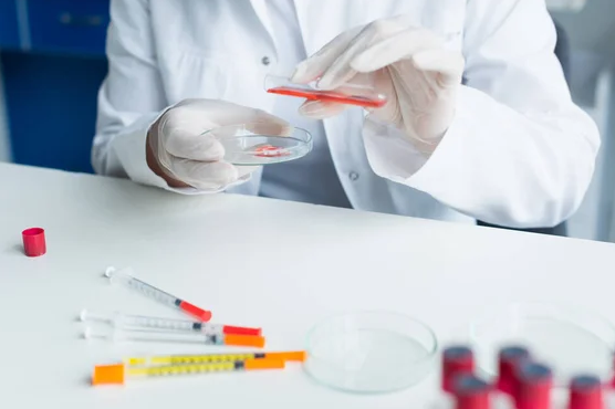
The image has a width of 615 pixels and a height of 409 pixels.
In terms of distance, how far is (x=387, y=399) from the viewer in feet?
1.63

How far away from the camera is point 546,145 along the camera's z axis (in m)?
0.84

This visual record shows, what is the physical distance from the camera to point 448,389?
0.39 metres

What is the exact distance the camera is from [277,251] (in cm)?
71

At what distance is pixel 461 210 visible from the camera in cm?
84

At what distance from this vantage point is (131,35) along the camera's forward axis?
104cm

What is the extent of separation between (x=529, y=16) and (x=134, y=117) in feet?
1.68

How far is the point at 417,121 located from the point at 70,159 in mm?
1779

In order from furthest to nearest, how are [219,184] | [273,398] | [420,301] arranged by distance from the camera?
[219,184], [420,301], [273,398]

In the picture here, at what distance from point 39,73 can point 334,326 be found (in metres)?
1.92

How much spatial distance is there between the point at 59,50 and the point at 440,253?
155cm

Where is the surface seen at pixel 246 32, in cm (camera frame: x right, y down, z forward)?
(-8, -21, 97)

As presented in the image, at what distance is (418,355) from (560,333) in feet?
0.32

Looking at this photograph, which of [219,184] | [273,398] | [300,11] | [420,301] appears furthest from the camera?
[300,11]

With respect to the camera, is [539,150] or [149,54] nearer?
[539,150]

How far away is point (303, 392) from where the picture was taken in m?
0.51

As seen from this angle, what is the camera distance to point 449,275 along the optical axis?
2.16ft

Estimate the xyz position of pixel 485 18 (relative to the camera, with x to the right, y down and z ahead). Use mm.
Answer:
(214, -224, 938)

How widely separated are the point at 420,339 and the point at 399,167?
0.26 meters

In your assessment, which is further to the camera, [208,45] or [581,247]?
[208,45]

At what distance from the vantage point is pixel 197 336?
1.87ft

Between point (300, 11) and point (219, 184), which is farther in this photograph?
point (300, 11)

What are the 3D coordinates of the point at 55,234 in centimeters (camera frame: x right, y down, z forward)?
(-24, 3, 76)
